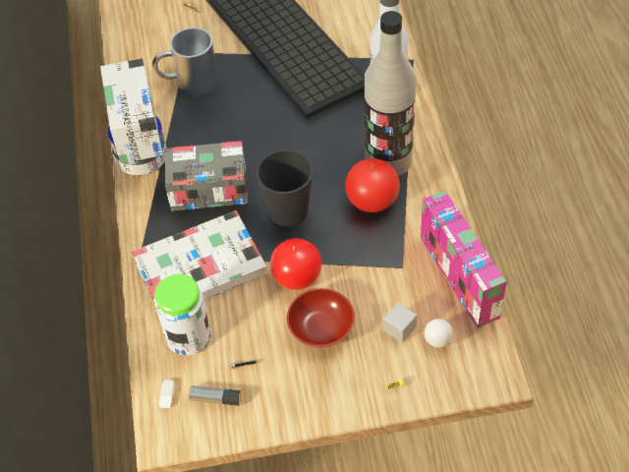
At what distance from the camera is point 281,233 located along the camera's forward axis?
5.352 feet

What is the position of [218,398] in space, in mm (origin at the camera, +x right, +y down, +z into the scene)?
(-131, 222, 1451)

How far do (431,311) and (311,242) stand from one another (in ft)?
0.712

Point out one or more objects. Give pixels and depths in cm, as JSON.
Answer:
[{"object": "plug", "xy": [167, 393], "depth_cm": 146.7}, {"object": "bowl", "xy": [320, 318], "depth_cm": 153.5}]

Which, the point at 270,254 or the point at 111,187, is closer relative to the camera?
the point at 270,254

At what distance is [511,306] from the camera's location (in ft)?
8.013

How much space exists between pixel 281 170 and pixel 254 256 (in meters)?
0.143

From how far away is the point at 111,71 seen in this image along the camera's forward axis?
1644 mm

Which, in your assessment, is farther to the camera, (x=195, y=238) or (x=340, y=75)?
(x=340, y=75)

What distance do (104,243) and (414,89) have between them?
49.44 inches

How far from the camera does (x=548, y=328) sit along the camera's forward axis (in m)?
2.403

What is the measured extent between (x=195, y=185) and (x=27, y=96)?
0.751 metres

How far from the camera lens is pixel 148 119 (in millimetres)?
1581

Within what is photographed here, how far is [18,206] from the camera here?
1.934m

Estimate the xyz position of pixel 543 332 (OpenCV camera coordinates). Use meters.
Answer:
(0.516, 0.219, 2.397)

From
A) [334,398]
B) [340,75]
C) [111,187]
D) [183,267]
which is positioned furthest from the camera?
[111,187]

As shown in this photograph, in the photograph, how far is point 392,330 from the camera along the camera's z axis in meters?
1.503

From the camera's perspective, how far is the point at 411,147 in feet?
5.448
